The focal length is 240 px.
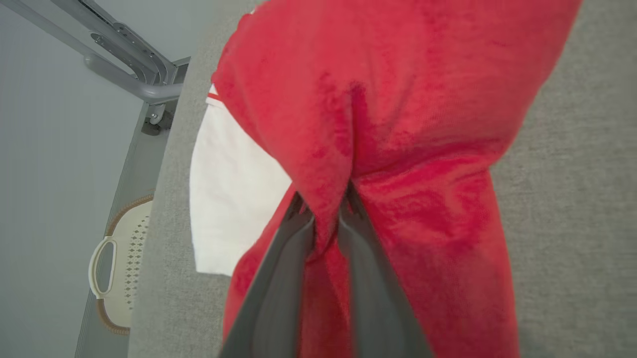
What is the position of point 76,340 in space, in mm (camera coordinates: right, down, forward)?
(-571, 408, 535)

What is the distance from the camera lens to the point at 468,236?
9.5cm

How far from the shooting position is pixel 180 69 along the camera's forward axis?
773mm

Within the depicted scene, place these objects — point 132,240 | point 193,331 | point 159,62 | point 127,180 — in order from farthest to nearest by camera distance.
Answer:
point 159,62 → point 127,180 → point 132,240 → point 193,331

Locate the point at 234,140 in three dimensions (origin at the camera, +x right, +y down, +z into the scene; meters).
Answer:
(-0.057, -0.020, 0.167)

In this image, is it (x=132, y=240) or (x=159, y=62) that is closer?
(x=132, y=240)

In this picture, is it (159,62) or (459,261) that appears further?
(159,62)

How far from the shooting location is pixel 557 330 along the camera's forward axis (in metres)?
0.085

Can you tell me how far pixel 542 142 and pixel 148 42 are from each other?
902 mm

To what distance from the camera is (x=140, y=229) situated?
525 mm

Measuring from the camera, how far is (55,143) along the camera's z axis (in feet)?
1.636

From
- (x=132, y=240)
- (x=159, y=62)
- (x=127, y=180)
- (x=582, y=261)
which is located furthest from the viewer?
(x=159, y=62)

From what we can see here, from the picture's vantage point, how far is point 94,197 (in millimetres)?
563

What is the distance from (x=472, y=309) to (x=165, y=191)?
0.723ft

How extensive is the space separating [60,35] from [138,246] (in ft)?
1.642

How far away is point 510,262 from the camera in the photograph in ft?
0.317

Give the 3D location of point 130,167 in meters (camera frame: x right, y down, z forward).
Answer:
(-0.504, -0.006, 0.643)

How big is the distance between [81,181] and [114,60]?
0.320 m

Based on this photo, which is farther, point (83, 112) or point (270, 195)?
point (83, 112)

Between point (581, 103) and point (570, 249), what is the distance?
0.066 metres

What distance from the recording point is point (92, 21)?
0.567m

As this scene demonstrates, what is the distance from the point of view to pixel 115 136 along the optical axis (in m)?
0.612

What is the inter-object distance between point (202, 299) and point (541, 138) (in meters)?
0.200
